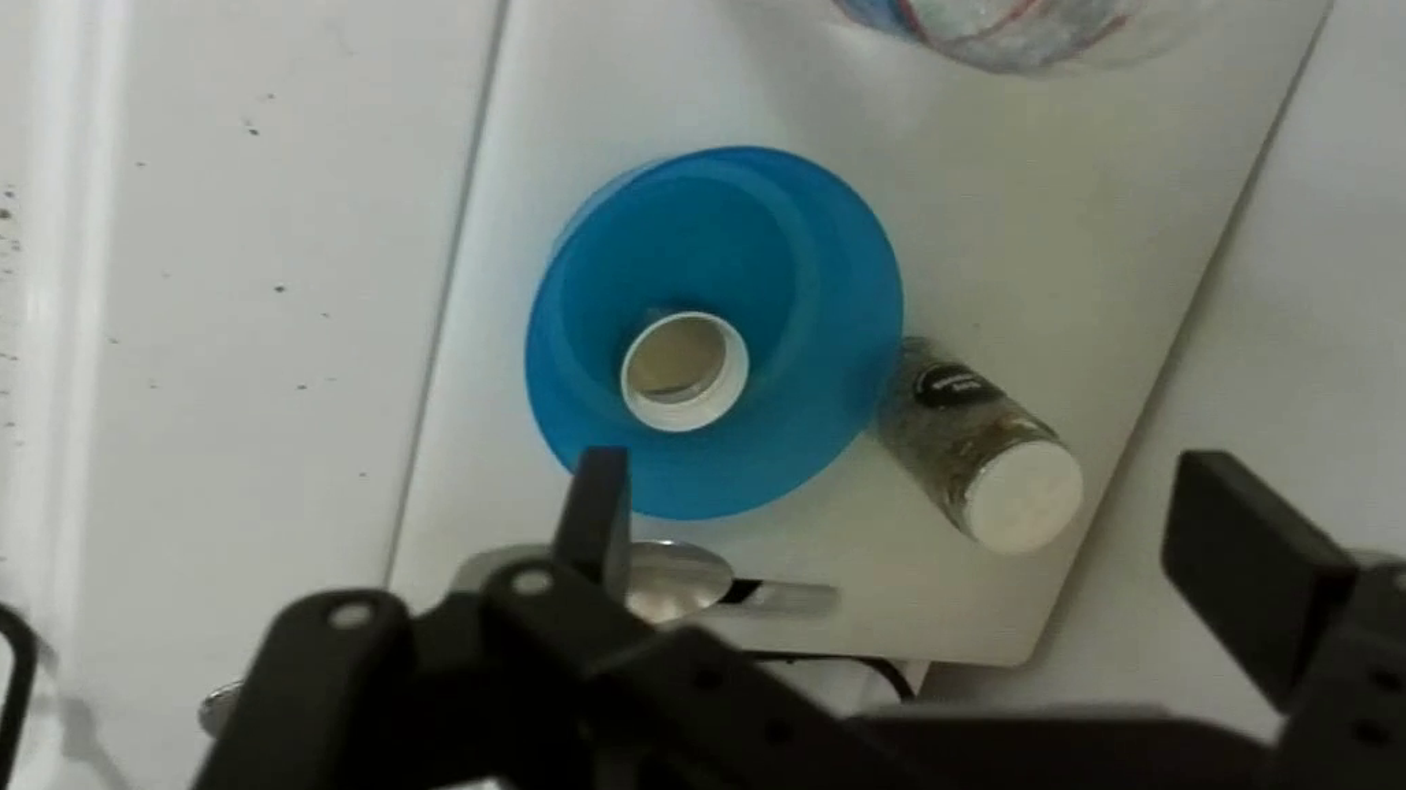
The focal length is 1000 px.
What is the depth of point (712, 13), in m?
0.31
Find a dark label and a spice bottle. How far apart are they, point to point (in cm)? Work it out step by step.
Dark label: pixel (950, 386), depth ≈ 33.7 cm
Spice bottle: pixel (987, 457), depth ≈ 30.3 cm
Gap in the image plane ≈ 2.2 cm
Depth gap = 33.7 - 30.3 = 3.4 cm
Straight-line distance = √(gap in the image plane² + depth gap²) = √(2.2² + 3.4²) = 4.0 cm
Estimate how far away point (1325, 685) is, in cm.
9.1
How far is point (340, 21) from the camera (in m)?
0.29
